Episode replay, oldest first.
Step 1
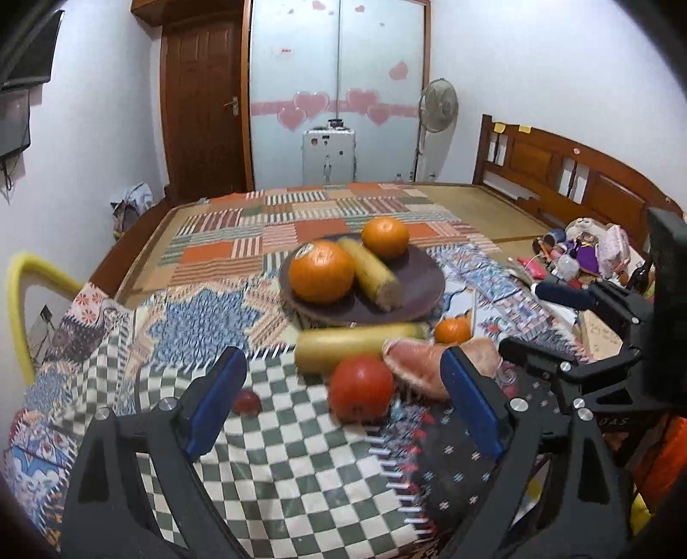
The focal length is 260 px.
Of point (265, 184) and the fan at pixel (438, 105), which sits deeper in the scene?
Point (265, 184)
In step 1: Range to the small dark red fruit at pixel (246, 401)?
18 centimetres
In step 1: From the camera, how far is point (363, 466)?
15 centimetres
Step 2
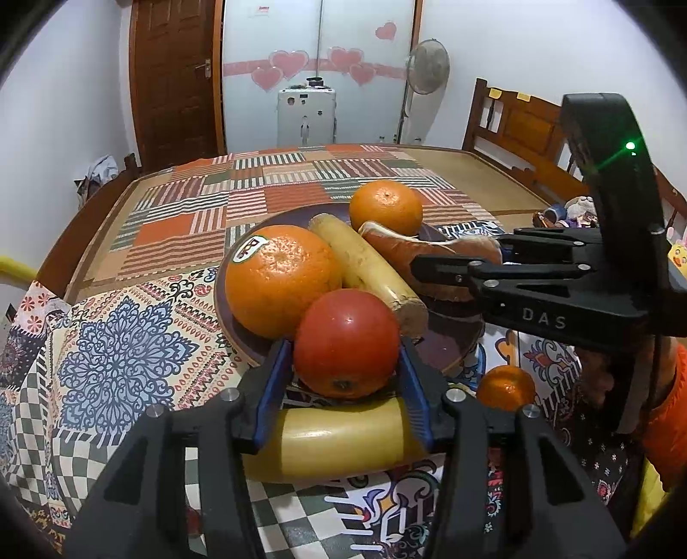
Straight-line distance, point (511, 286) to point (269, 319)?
11 centimetres
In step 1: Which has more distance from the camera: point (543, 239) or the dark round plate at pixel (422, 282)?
Point (543, 239)
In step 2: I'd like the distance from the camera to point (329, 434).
9 centimetres
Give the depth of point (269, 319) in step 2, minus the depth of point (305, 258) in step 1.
-13 centimetres
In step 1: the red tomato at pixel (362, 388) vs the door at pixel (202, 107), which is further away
The door
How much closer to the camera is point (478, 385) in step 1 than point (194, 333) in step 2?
8 centimetres
